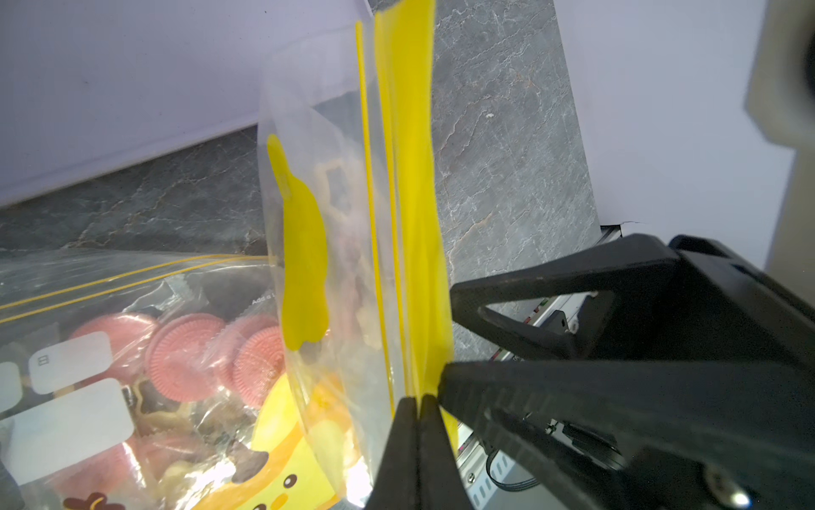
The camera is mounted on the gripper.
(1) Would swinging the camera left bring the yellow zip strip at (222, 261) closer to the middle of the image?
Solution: yes
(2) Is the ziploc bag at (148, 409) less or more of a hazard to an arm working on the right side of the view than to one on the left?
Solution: less
